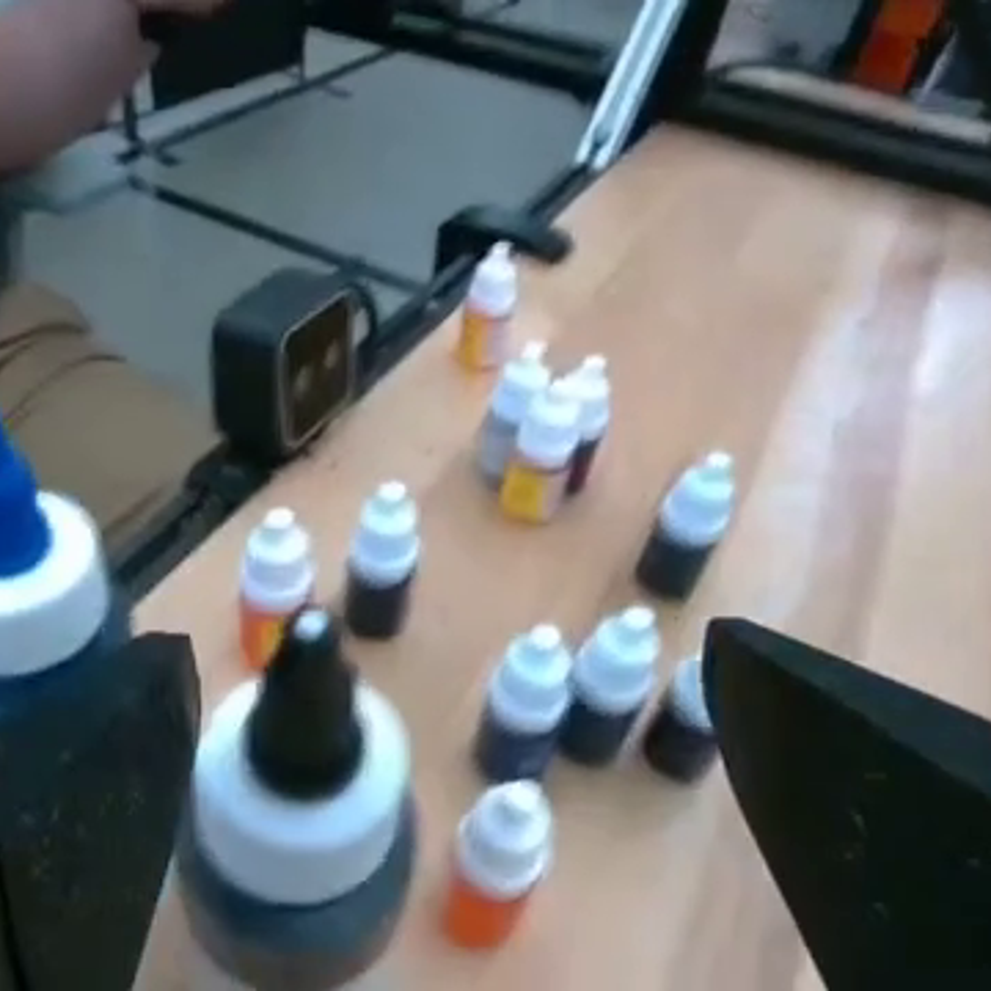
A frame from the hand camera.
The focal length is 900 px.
Would the blue-tipped bottle located at 9,573 have to shift left in the image to move horizontally toward the black-tipped bottle located at 295,898?
1. no
2. yes
1. no
If the camera were pointing due north, would the blue-tipped bottle located at 9,573 be west or east of the small dark food coloring bottle located at 386,535?
1. east
2. west
2. west
If this photo were flipped upside down, would the black-tipped bottle located at 295,898 appear above the small dark food coloring bottle located at 386,535?
1. yes
2. no
1. yes
If the arm drove the camera straight at either of the blue-tipped bottle located at 9,573 or the small dark food coloring bottle located at 386,535 at the same speed, which would leave more time to stop before impact?
1. the blue-tipped bottle
2. the small dark food coloring bottle
2. the small dark food coloring bottle
